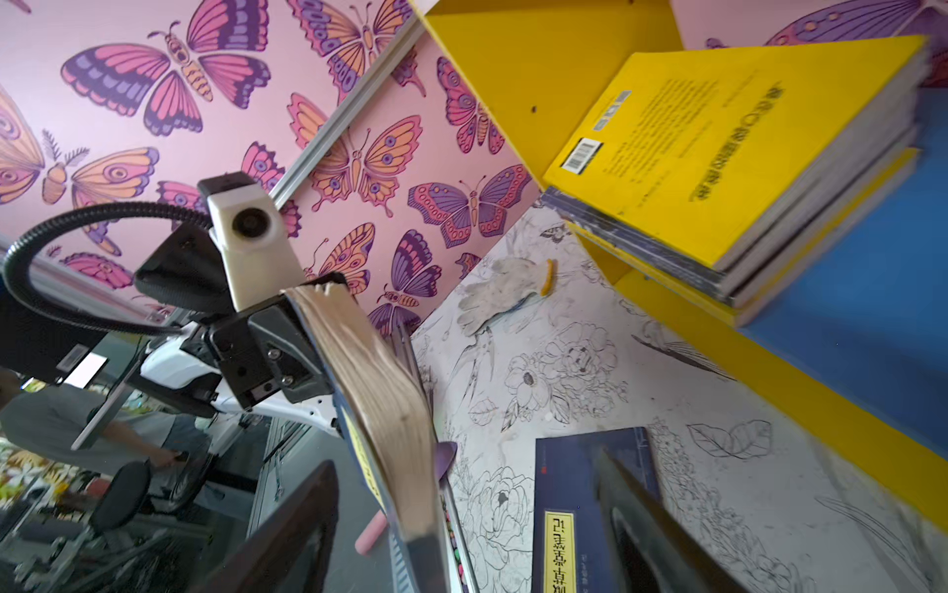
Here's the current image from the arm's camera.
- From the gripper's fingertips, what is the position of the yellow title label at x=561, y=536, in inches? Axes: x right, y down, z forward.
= [4.0, 7.6, 10.2]
